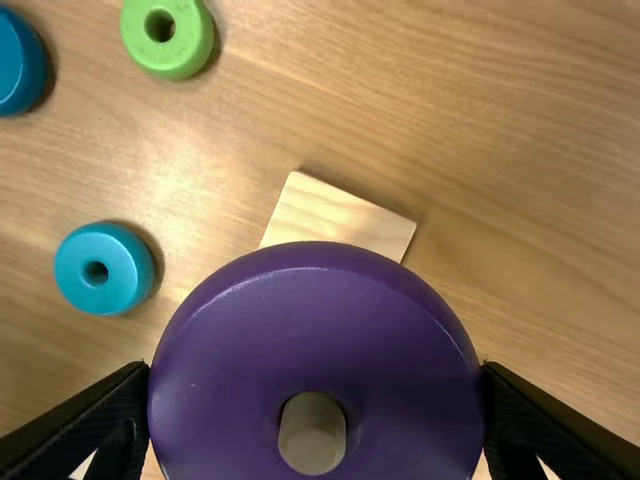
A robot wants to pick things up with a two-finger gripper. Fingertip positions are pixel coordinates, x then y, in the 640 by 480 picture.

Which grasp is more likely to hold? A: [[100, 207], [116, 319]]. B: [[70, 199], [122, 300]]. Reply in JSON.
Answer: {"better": "A", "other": "finger_hits_object"}

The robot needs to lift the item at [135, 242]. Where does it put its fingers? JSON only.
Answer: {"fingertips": [[79, 210], [142, 318]]}

